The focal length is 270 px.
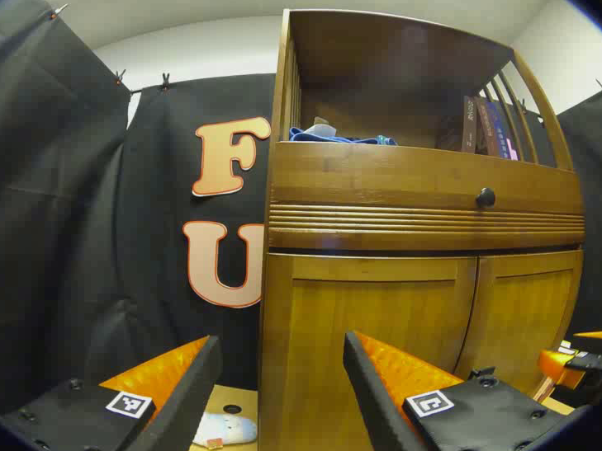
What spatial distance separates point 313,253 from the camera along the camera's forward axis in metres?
0.328

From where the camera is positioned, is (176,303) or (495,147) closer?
(495,147)

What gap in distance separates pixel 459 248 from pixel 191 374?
1.133 feet

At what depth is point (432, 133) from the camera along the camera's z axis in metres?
0.709

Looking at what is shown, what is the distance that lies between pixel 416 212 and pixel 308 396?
1.131ft

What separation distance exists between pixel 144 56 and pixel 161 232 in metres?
1.142

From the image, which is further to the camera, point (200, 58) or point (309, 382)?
point (200, 58)

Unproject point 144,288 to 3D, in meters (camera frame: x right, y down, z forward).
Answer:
(-0.556, 0.265, 0.800)

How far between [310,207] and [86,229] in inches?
29.29

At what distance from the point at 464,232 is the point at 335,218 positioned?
183mm

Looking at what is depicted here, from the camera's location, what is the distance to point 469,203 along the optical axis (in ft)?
1.035

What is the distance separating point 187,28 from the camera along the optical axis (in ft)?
3.301

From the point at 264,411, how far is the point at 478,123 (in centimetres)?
84.3

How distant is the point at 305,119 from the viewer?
714mm

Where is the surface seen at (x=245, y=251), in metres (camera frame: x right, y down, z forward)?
(-0.175, 0.096, 0.820)

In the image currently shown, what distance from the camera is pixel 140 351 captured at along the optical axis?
0.747 meters

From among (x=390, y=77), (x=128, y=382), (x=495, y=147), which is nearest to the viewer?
(x=128, y=382)

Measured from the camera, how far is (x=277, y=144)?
346mm

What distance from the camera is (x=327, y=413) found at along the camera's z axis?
32.5 centimetres

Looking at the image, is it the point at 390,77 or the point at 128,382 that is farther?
the point at 390,77

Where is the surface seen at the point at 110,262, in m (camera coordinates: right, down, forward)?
(-0.638, 0.149, 0.713)

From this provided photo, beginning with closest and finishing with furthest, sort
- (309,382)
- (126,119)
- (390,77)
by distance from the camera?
(309,382) → (390,77) → (126,119)

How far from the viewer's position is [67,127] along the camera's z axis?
1.654 feet
